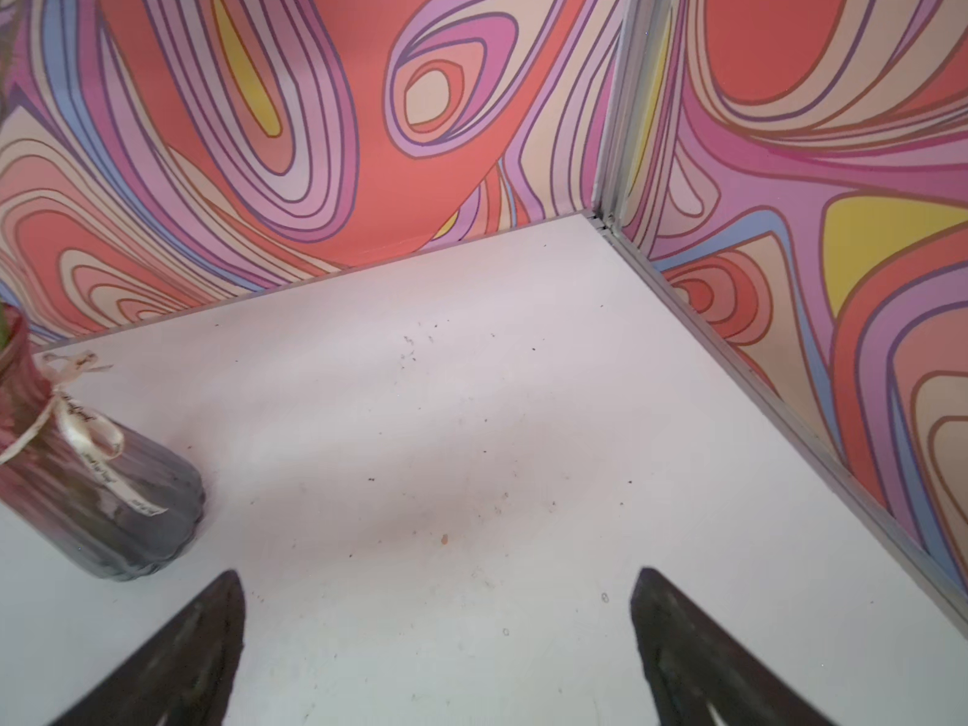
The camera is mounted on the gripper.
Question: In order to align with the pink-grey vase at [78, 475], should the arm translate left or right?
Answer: left

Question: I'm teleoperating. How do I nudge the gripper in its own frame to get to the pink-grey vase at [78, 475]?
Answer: 23.5cm to the left, 10.3cm down, 15.4cm forward.

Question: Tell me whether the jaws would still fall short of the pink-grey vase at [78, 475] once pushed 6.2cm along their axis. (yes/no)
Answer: Yes.

